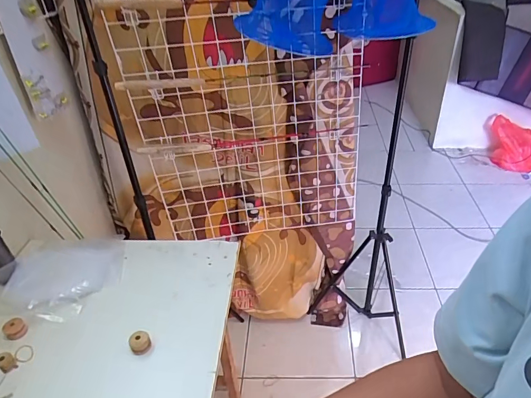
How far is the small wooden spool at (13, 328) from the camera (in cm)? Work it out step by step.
Opposite edges: (1, 328), (27, 328)
Actual size ≈ 4.7 cm
Apparent size = 27 − 1 = 26 px
Focal length ≈ 390 px
Depth = focal length × actual size ÷ apparent size = 390 × 4.7 ÷ 26 = 70.5 cm
